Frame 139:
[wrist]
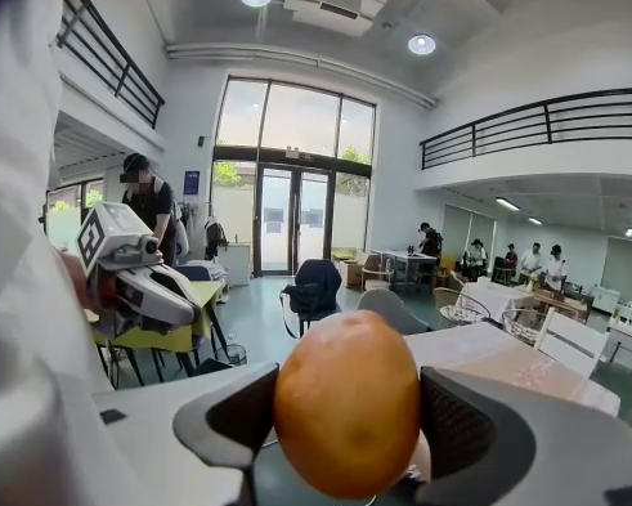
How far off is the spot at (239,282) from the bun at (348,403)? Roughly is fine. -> 13 ft
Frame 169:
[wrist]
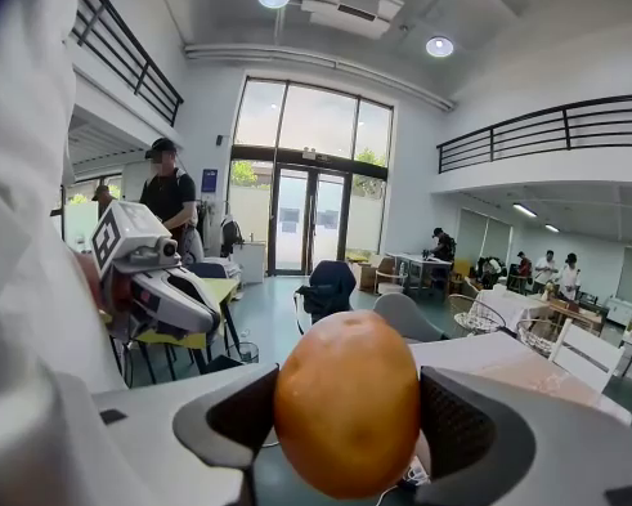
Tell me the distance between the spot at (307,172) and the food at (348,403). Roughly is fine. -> 15 ft
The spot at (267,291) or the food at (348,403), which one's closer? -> The food at (348,403)
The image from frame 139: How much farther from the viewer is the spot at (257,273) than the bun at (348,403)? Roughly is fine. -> 14 ft
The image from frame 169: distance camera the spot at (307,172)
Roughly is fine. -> 14 ft
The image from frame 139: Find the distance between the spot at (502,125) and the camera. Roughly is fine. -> 7 ft
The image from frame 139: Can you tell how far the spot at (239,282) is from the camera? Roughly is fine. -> 12 ft
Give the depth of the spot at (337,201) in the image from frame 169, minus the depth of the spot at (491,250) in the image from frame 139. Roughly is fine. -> -3 ft
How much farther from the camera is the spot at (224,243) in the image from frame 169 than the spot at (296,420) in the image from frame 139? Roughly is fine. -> 11 ft
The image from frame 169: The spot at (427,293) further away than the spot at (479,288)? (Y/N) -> N
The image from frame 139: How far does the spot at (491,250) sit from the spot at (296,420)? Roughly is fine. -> 27 ft
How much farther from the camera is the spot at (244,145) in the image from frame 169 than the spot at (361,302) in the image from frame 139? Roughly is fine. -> 9 ft
